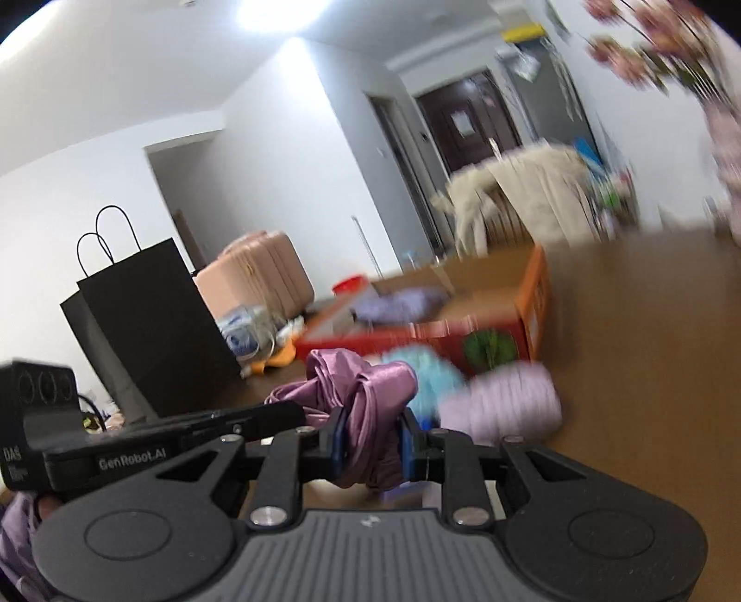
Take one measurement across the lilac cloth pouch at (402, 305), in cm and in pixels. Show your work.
True size ≈ 16.0 cm
Opposite edges: (354, 309), (444, 303)
Size in the image = √((444 − 354)² + (309 − 303)²) = 90 px
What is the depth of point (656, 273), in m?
0.359
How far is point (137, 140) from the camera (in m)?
2.306
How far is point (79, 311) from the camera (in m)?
0.440
